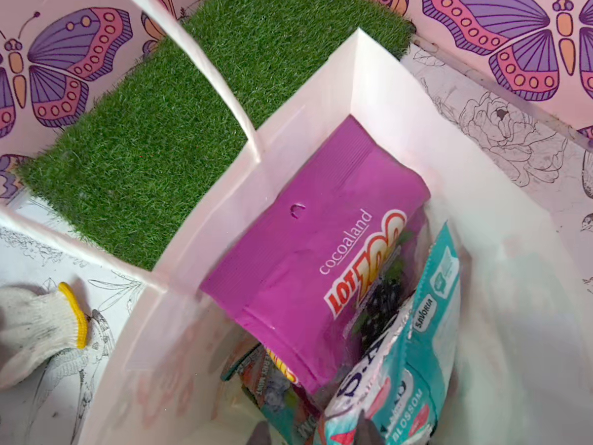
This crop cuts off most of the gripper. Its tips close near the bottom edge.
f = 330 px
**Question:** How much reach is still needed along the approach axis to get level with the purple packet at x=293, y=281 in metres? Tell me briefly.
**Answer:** 0.075m more.

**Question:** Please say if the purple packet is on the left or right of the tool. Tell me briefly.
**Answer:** The answer is left.

